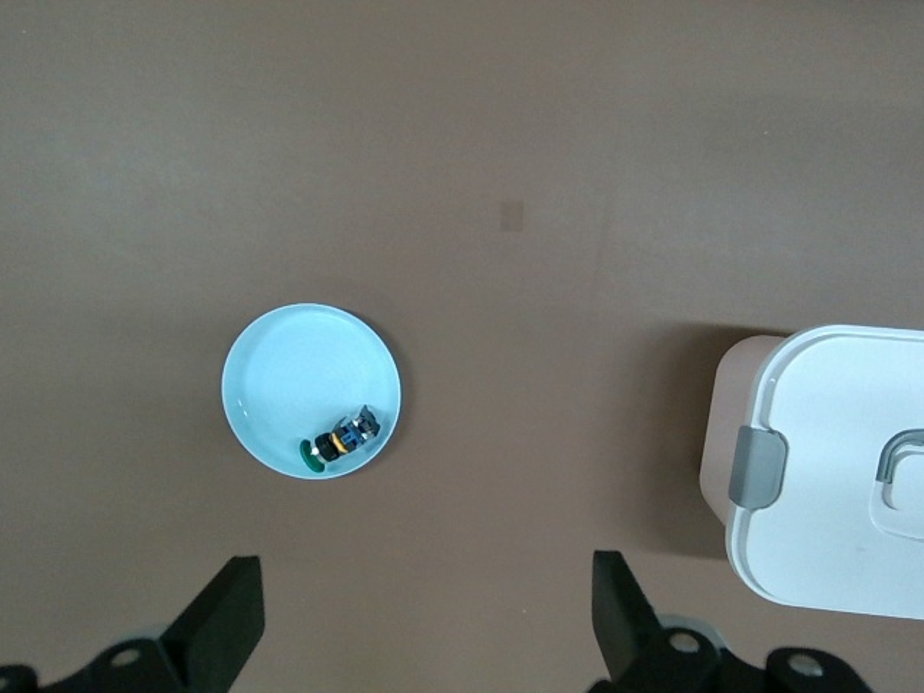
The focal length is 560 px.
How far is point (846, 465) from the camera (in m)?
0.432
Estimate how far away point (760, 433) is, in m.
0.435
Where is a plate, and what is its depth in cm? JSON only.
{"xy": [289, 368], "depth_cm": 58.5}
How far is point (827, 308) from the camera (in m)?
0.572
